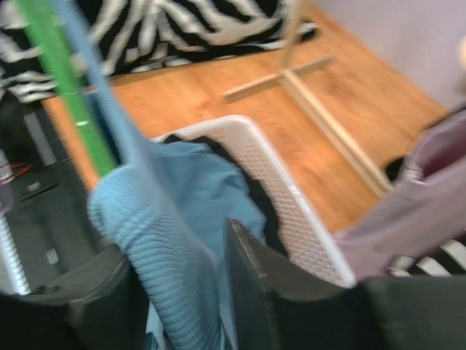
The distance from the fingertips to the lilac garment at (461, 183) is 24 centimetres.
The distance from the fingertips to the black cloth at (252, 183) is 38 centimetres.
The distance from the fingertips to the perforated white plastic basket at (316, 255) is 37 centimetres.
